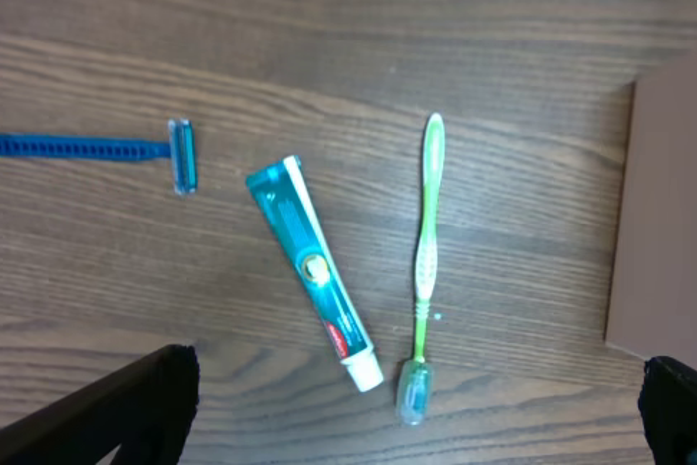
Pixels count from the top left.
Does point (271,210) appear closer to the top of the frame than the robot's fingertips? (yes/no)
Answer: yes
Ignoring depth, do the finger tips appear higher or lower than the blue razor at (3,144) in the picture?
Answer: lower
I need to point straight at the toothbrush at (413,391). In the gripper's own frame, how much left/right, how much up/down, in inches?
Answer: 0.1in to the left; 5.8in down
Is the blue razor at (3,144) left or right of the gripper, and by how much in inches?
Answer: 9.3in to the left
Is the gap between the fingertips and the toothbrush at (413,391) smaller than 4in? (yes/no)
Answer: no
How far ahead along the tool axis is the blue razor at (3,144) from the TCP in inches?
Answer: 7.2in
